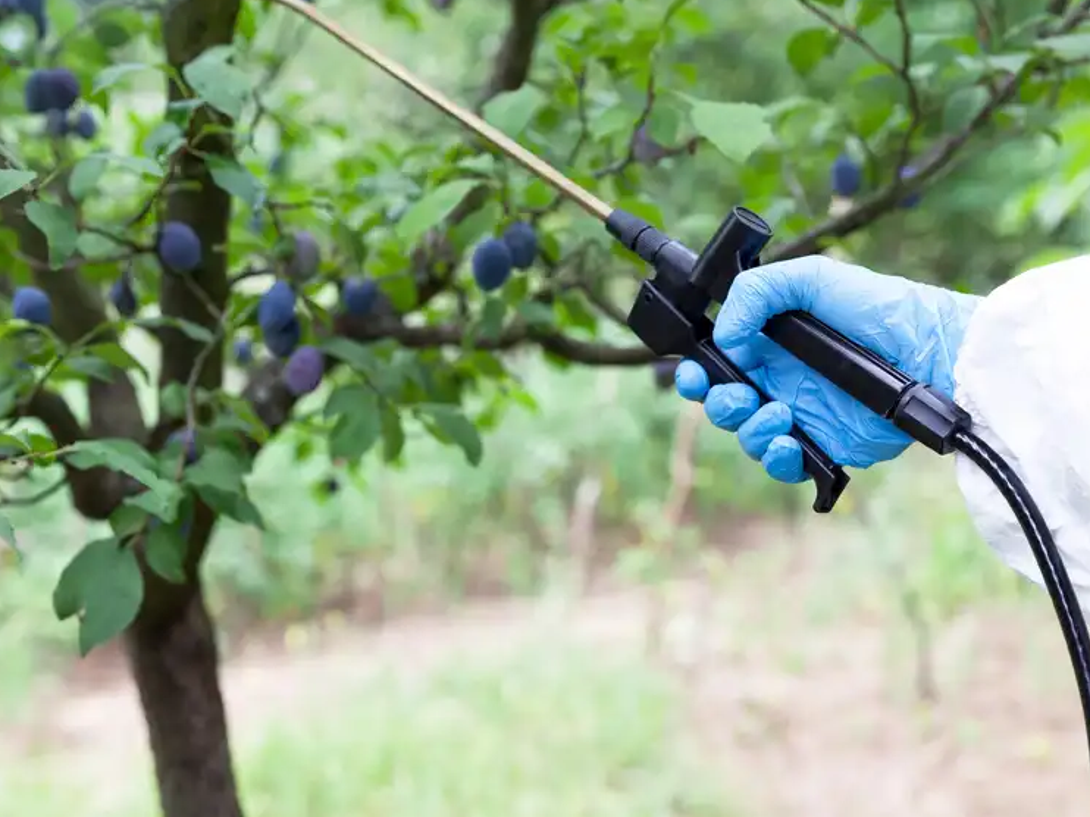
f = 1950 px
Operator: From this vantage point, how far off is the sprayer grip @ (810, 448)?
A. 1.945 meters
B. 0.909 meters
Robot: B. 0.909 meters
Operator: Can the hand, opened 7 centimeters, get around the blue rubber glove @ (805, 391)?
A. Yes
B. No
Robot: B. No
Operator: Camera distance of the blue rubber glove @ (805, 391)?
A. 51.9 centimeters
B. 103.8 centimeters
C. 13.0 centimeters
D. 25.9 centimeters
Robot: B. 103.8 centimeters
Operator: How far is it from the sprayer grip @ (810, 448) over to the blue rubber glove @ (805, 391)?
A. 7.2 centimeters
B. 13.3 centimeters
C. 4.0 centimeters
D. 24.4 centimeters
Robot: B. 13.3 centimeters
